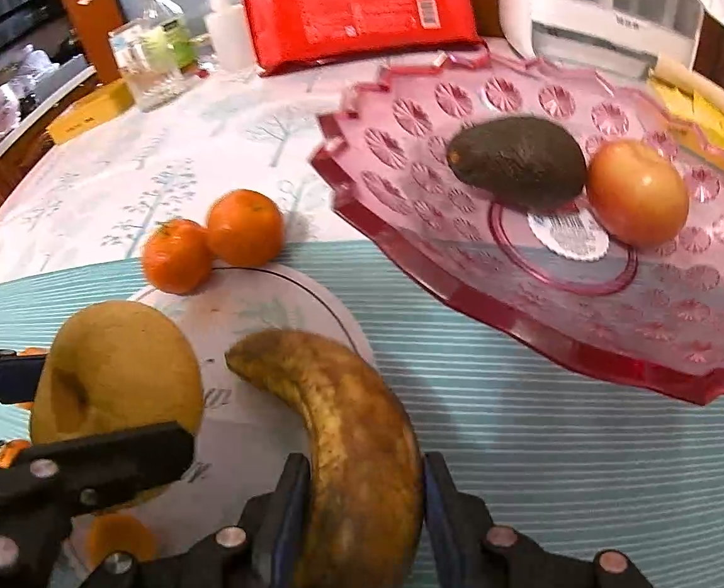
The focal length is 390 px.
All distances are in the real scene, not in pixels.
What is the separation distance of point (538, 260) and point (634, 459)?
11.6cm

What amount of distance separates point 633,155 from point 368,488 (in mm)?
213

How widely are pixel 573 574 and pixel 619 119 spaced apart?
0.30 meters

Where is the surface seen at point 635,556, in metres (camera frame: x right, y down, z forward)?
(0.117, 0.103, 0.102)

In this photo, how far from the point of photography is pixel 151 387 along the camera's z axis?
98 millimetres

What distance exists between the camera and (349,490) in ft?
0.30

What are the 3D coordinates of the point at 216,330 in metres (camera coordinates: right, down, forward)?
(-0.078, 0.018, 0.196)

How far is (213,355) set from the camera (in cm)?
18.7

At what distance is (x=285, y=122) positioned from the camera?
337 mm

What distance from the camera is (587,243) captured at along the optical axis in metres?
0.20

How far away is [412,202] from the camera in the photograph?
0.19m

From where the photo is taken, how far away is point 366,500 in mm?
89

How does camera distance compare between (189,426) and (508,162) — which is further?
(508,162)

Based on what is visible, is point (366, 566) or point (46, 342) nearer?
point (366, 566)

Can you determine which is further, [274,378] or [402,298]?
[402,298]

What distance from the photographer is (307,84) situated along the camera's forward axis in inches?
15.70

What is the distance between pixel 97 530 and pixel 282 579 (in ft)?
0.36
